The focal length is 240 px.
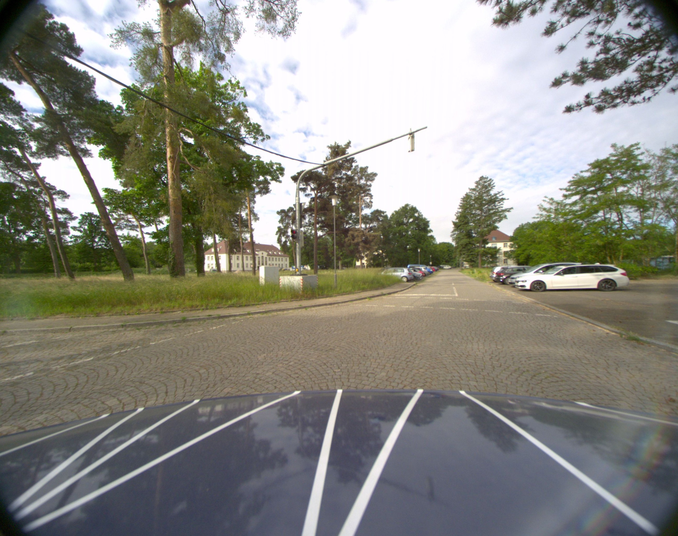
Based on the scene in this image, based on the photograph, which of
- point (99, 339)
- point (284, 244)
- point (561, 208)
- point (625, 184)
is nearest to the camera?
point (99, 339)

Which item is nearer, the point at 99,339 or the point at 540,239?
the point at 99,339

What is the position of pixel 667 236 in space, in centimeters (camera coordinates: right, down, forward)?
(2288, -238, 1663)

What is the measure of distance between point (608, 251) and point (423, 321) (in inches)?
894

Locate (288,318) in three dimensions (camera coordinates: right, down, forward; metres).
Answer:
(-1.82, 1.66, 8.28)

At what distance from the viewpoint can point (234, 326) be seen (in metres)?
7.33

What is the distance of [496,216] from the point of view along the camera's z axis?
71.3 metres

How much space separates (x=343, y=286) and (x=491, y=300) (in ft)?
25.2

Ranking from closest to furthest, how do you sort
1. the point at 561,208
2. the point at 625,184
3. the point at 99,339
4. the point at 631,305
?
the point at 99,339 < the point at 631,305 < the point at 625,184 < the point at 561,208

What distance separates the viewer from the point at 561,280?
42.3 ft

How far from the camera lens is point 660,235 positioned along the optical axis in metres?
15.7

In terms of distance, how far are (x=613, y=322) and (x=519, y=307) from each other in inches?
120

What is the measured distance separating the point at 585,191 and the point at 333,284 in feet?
73.1

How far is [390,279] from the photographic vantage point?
20.3 metres

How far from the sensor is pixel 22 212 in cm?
1115

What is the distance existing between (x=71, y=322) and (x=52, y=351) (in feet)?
10.5

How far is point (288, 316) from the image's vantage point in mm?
8760

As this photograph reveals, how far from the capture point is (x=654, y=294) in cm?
1173

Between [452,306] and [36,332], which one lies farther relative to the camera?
[452,306]

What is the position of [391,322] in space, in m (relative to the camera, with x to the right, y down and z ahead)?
(1.60, 1.62, 7.50)

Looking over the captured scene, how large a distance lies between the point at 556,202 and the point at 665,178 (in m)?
7.17

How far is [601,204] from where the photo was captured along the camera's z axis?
58.1 feet

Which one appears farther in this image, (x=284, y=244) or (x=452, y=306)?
(x=284, y=244)
